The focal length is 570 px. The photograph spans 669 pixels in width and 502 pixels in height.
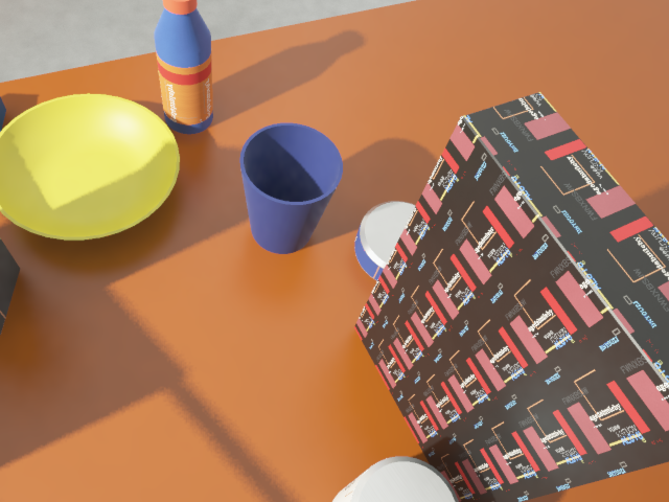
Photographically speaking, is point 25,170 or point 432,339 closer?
point 432,339

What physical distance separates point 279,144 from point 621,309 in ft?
1.148

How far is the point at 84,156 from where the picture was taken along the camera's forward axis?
583 mm

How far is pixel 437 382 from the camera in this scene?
0.424m

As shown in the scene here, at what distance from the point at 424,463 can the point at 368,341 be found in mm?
152

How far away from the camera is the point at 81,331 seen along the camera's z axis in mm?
498

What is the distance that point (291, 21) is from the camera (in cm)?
191.1

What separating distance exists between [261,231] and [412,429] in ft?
0.729

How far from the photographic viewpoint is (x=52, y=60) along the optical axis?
1.660 m

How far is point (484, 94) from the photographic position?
732 millimetres

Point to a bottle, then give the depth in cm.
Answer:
(184,62), 53.7 cm

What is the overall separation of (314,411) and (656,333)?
31.0 cm

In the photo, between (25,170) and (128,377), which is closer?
(128,377)

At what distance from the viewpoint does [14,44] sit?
5.465 feet

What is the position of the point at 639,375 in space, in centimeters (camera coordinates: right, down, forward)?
(13.1, 5.4, 25.0)

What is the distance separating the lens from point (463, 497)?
451 millimetres

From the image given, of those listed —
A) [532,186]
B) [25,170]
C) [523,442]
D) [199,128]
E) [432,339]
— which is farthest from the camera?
[199,128]

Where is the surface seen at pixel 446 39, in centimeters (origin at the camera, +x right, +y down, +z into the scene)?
(15.1, -28.5, 77.4)

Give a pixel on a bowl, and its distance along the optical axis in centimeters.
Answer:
(82, 166), 57.6 centimeters
